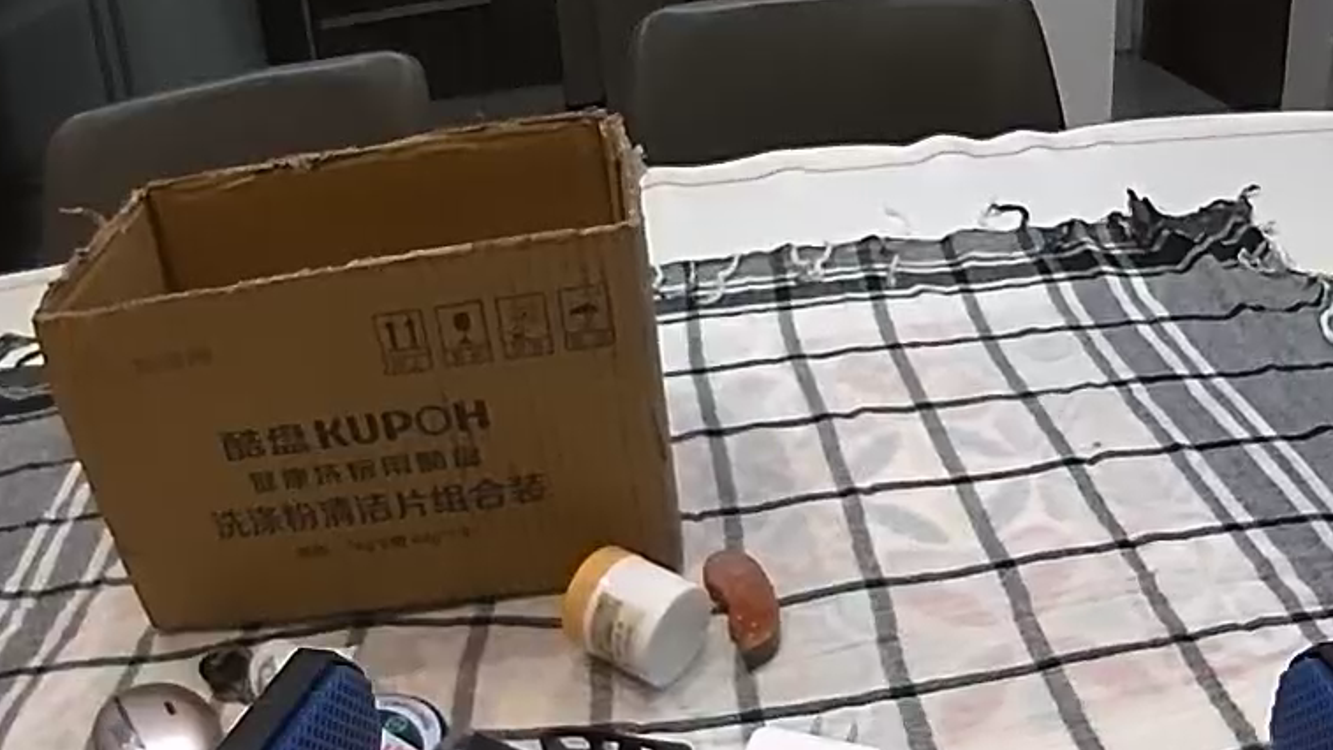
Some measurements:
[request] From the camera's view, which side of the small bottle @ <633, 611> should you push, left or right, to slide it toward the silver mouse?
[reply] right
[request] Suppose another picture is butted against this photo's left edge. Is the silver mouse nearer that shared border than the opposite edge?
[reply] yes
[request] If the photo is cropped starting at the lower edge, would the small bottle @ <633, 611> be removed before the silver mouse?
[reply] no
[request] Swinging the camera to the left, is the cardboard box @ <368, 374> lost from view later or earlier than the middle of the current shot?
[reply] later
[request] If only a small patch of counter is free, is the small bottle @ <633, 611> the worse one to put there rather than the cardboard box @ <368, 374>?
[reply] no
[request] Picture a shutter sliding down over the image from the top. Which gets covered first: the small bottle @ <633, 611> or the silver mouse?
[reply] the small bottle
